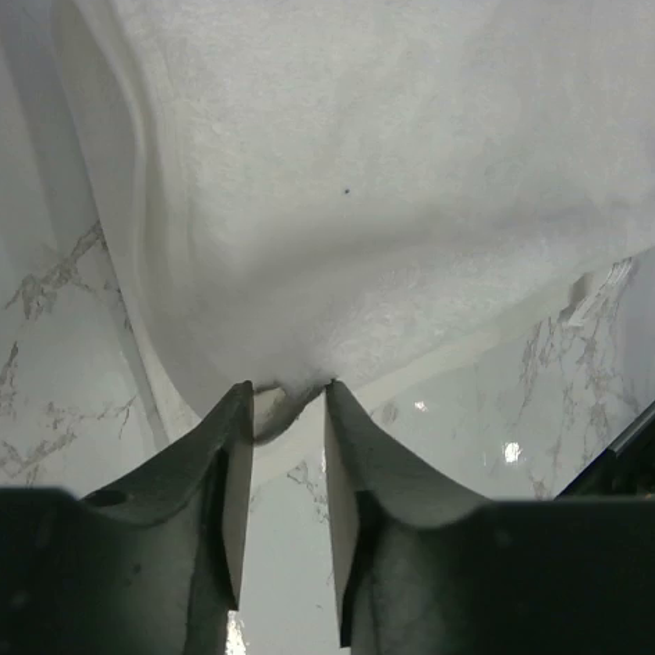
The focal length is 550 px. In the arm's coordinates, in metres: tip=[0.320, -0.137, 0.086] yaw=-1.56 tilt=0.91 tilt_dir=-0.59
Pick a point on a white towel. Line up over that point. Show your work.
White towel: pixel (342, 178)
Spot straight below the gripper: (193, 355)
Gap right in the image ≈ 0.060 m
Gap up in the image ≈ 0.063 m
Image right, in the arm's axes = (cos(yaw), sin(yaw)) = (cos(-1.56), sin(-1.56)) = (0.011, -1.000)
Image up, in the arm's axes = (-sin(yaw), cos(yaw)) = (1.000, 0.011)
Move = gap right × image right + gap up × image up = 0.060 × (0.011, -1.000) + 0.063 × (1.000, 0.011) = (0.064, -0.059) m
Goal = tip + move = (0.320, -0.137) + (0.064, -0.059) = (0.384, -0.196) m
Distance to move = √(0.064² + (-0.059)²) = 0.087 m
Lined up already (within 0.02 m)? 0.087 ≥ 0.02, so no
